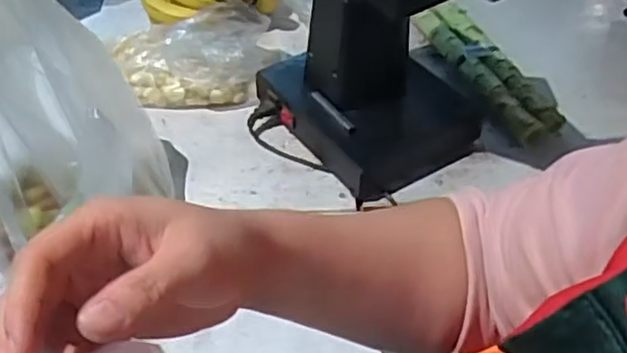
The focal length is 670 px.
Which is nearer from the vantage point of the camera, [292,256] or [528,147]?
[292,256]

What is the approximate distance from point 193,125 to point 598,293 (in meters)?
0.79

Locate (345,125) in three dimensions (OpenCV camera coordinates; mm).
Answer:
(38, -67, 895)

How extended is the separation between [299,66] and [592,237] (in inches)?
28.39

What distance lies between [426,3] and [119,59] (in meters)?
0.54

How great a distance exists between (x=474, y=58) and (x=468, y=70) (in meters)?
0.02

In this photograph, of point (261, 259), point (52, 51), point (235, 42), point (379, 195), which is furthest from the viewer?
point (235, 42)

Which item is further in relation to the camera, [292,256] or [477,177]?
[477,177]

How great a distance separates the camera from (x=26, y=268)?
238 millimetres

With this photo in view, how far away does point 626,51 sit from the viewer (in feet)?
3.60

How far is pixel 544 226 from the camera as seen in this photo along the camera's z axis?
353 millimetres

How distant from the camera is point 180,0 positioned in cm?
108.5

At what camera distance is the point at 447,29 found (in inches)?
43.12

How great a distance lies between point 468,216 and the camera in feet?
1.39

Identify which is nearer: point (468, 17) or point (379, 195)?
point (379, 195)

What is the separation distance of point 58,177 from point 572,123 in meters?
0.69

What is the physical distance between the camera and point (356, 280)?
365 millimetres

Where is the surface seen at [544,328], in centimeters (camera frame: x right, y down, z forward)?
(8.8, 5.9, 27.2)

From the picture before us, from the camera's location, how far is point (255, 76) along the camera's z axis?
1012 mm

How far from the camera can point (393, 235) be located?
1.286ft

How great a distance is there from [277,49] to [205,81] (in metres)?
0.17

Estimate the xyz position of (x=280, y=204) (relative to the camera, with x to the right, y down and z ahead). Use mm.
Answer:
(-48, 37, 903)

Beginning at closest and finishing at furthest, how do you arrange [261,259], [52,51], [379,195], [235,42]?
[261,259]
[52,51]
[379,195]
[235,42]
